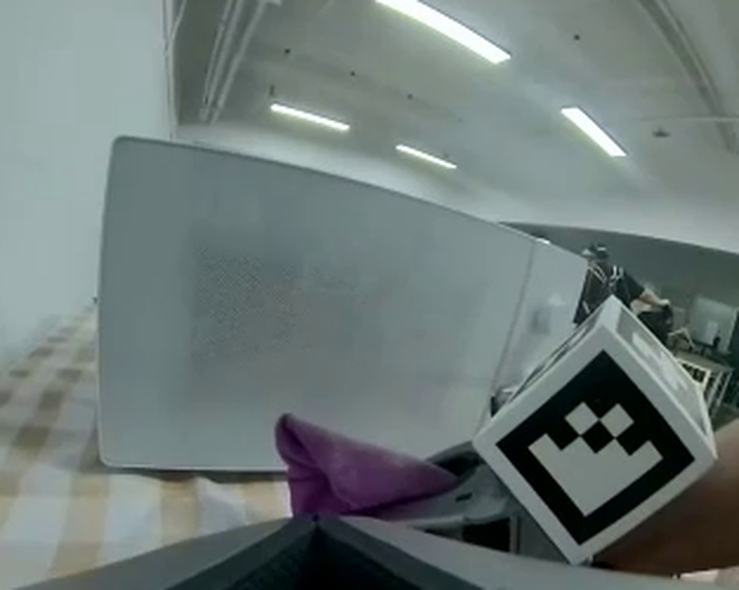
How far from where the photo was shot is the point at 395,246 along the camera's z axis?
0.28 meters

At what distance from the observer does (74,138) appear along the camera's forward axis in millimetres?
718

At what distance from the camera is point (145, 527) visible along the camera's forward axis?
7.17 inches

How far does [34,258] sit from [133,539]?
71.4 cm

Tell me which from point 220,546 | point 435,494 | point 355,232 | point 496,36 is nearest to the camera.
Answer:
point 220,546

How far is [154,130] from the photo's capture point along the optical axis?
7.740 feet

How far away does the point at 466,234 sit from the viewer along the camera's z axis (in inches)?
11.95

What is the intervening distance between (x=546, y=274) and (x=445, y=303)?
127 mm

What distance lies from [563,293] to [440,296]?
16.2cm

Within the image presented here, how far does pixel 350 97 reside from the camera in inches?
201.45

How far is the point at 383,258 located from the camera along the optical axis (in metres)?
0.28

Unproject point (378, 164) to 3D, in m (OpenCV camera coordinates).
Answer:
(0.181, -2.114, 5.728)

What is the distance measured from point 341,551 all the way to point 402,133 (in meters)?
6.18

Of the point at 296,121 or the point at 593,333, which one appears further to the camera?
the point at 296,121

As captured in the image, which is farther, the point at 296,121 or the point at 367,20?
the point at 296,121

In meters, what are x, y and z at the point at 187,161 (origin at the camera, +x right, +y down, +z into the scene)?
(-0.112, -0.088, 0.205)

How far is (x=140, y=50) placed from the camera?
4.182ft

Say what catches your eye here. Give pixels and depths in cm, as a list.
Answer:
- cloth (350, 468): 18.8 cm
